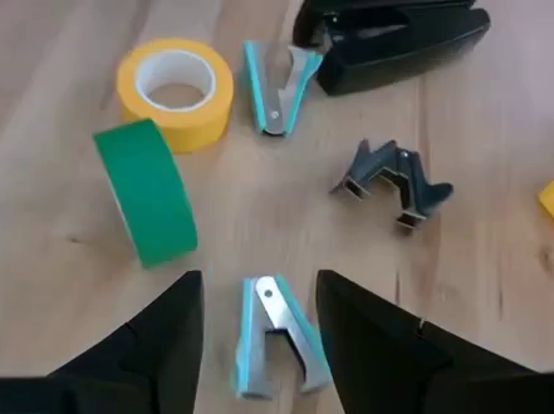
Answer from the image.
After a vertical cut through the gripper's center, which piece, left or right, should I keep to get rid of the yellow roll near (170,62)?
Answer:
Right.
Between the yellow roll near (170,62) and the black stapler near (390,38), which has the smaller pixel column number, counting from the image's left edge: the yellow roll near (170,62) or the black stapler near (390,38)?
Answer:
The yellow roll.
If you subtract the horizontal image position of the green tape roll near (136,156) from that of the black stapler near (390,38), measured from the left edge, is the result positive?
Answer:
Yes.
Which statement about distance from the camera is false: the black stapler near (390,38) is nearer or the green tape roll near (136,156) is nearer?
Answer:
The black stapler is nearer.
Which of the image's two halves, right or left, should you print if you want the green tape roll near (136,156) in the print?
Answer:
Left.
